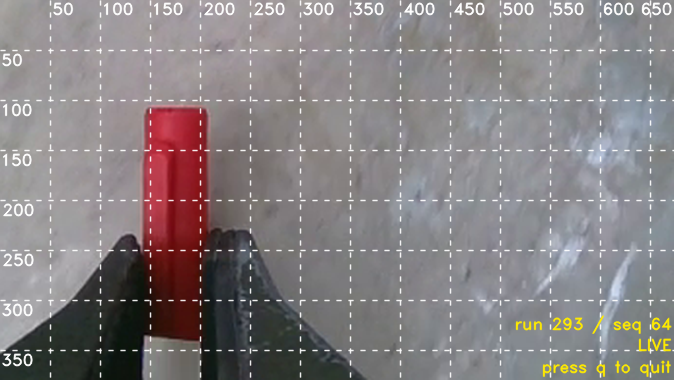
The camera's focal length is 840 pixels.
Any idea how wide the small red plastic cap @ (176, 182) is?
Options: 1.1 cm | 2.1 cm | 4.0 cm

1.1 cm

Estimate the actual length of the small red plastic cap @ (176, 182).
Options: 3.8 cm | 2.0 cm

3.8 cm

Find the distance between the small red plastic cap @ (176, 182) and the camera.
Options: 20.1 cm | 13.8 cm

13.8 cm

